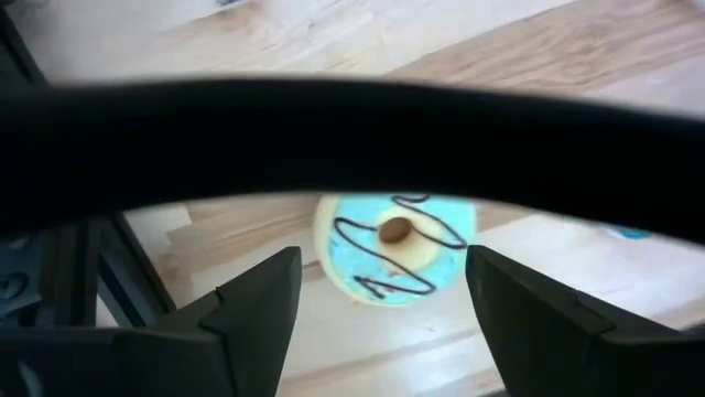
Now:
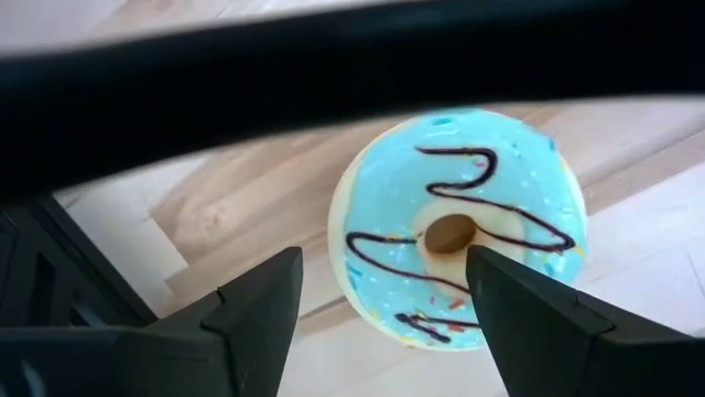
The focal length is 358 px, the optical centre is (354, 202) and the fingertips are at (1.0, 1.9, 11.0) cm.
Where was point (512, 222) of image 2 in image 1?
[436, 228]
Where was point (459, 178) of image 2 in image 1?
[412, 195]
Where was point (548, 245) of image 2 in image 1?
[452, 245]
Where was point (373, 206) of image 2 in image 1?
[355, 203]
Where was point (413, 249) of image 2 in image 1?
[374, 235]
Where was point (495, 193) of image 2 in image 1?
[430, 209]
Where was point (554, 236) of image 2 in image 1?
[457, 240]
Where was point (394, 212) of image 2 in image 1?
[368, 209]
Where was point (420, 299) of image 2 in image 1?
[372, 268]
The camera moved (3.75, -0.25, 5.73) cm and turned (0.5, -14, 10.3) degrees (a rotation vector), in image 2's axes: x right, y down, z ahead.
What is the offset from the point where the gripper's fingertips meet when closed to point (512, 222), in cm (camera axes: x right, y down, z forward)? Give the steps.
In image 1: (436, 228)
Lens distortion: small
Corrected for the turn = (436, 228) rotated by (-0.5, 14, -10.3) degrees = (539, 209)
Disparity in x = 539 - 512 = 27 px
Pixels from centre = 539 - 354 = 185 px
Depth = (focal length · move right - pixels from centre · move ahead) / disparity = (358 · 3.75 - 185 · 5.73) / 27 = (1342.5 - 1060.05) / 27 = 282.45 / 27 = 10.5 cm
Right of the camera = (x - centre x) · depth / focal length = (512 - 354) · 10.5 / 358 = 4.6 cm
Down from the camera = (y - centre y) · depth / focal length = (222 - 202) · 10.5 / 358 = 0.6 cm
From the fingertips = (right, down, depth) - fingertips = (4.6, 0.6, 10.5) - (1.0, 1.9, 11.0) = (3.6, -1.3, -0.5) cm
Is that point where the fingertips would close? maybe
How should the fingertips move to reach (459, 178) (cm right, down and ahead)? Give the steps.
In image 1: (412, 195)
Lens distortion: small
Corrected for the turn = (412, 195) rotated by (-0.5, 14, -10.3) degrees = (505, 178)
Disparity in x = 505 - 459 = 46 px
Pixels from centre = 505 - 354 = 151 px
Depth = (focal length · move right - pixels from centre · move ahead) / disparity = (358 · 3.75 - 151 · 5.73) / 46 = (1342.5 - 865.23) / 46 = 477.27 / 46 = 10.4 cm
Right of the camera = (x - centre x) · depth / focal length = (459 - 354) · 10.4 / 358 = 3.1 cm
Down from the camera = (y - centre y) · depth / focal length = (178 - 202) · 10.4 / 358 = -0.7 cm
From the fingertips = (right, down, depth) - fingertips = (3.1, -0.7, 10.4) - (1.0, 1.9, 11.0) = (2.1, -2.6, -0.6) cm
Is that point where the fingertips would close? no
